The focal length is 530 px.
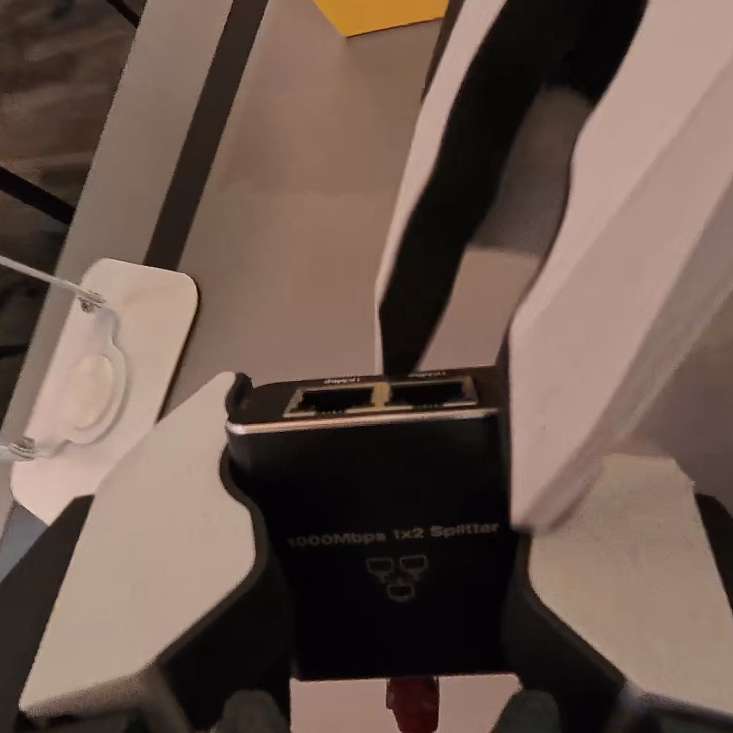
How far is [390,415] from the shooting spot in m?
0.083

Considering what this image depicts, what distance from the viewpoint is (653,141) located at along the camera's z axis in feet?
0.195

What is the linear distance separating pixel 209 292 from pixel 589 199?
383 mm

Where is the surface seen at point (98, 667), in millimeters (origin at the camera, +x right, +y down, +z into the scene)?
(-31, 36, 61)

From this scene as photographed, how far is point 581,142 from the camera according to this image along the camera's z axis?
2.71 inches

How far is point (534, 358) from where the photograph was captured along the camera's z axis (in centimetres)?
6.8

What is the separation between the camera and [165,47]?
55.3 cm

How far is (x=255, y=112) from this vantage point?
0.449 metres

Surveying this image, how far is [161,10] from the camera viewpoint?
577 millimetres

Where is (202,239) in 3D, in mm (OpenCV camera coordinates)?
(-128, -96, 442)

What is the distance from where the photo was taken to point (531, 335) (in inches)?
2.68

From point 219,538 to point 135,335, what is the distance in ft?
1.332

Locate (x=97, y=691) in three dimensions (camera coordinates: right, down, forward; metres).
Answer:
(-0.030, 0.037, 0.059)

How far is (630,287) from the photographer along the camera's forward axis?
61mm
